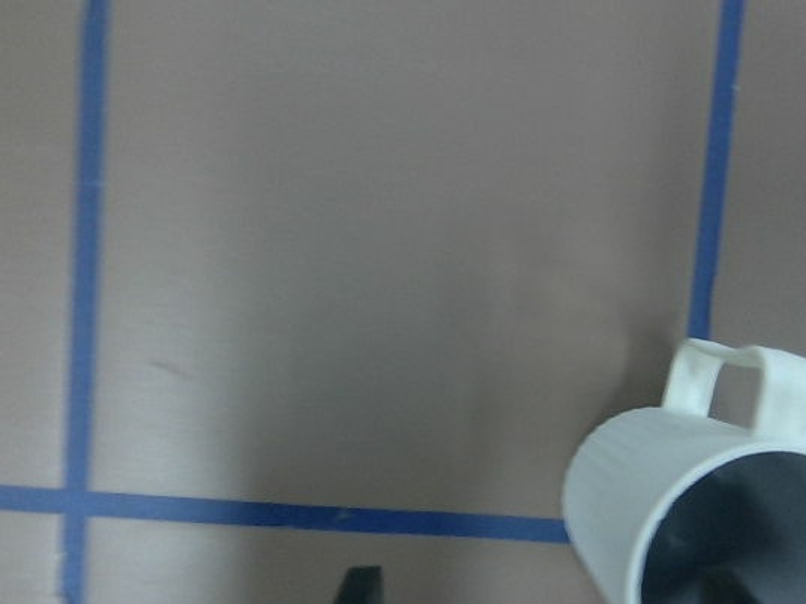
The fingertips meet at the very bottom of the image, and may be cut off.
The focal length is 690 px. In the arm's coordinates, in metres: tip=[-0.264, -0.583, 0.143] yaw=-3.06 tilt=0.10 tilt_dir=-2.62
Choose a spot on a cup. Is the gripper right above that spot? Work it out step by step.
Cup: at (674, 490)
Spot straight below the gripper: (482, 462)
Error right in the picture ≈ 0.052 m
Error up in the picture ≈ 0.010 m, after correcting for the viewing angle (in raw pixels, the point is below the landing spot)
Picture right, in the arm's axes = (cos(yaw), sin(yaw)) = (cos(-3.06), sin(-3.06)) = (-0.997, -0.082)
Picture up, in the arm's axes = (-sin(yaw), cos(yaw)) = (0.082, -0.997)
Move = error right × picture right + error up × picture up = 0.052 × (-0.997, -0.082) + 0.010 × (0.082, -0.997) = (-0.051, -0.014) m
New position = tip + move = (-0.264, -0.583) + (-0.051, -0.014) = (-0.315, -0.597) m
Length of the move = √((-0.051)² + (-0.014)²) = 0.053 m
Lined up (within 0.02 m)? 0.053 ≥ 0.02, so no
